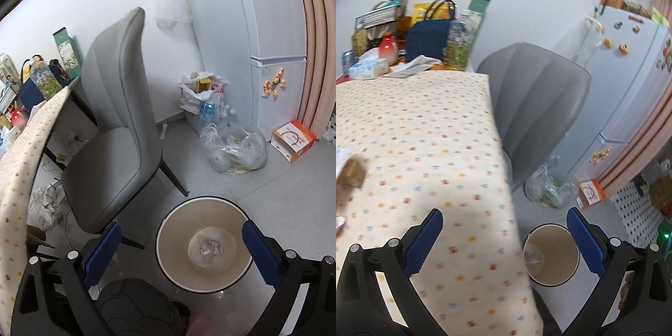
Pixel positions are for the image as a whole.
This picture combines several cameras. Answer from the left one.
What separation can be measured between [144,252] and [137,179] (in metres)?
0.487

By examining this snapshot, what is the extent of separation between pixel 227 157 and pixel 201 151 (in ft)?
0.873

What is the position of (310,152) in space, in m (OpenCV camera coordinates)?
(0.939, -0.124, 0.735)

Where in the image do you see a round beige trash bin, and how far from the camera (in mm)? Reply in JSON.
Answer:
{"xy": [204, 243], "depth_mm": 502}

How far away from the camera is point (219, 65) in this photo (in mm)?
756

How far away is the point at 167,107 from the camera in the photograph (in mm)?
1146

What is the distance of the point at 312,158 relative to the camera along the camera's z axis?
70.9 centimetres

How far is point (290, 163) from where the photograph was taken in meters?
0.755

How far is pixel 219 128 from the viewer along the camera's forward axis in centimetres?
79.6

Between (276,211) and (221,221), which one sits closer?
(221,221)

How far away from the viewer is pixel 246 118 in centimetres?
80.7

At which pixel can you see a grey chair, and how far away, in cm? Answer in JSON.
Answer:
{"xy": [121, 134], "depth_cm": 64.6}

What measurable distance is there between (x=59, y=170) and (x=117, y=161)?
104.8 cm

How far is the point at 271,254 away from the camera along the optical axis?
0.062 metres

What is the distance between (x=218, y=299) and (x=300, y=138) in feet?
3.298

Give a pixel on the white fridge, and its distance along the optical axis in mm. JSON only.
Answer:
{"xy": [276, 77], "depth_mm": 532}

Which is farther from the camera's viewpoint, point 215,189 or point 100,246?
point 215,189

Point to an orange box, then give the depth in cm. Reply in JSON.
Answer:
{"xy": [293, 141], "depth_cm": 71.4}

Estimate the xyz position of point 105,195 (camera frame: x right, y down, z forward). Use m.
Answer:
(-0.205, 0.086, 0.479)

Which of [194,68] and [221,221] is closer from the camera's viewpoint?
[221,221]

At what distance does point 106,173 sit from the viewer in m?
0.534
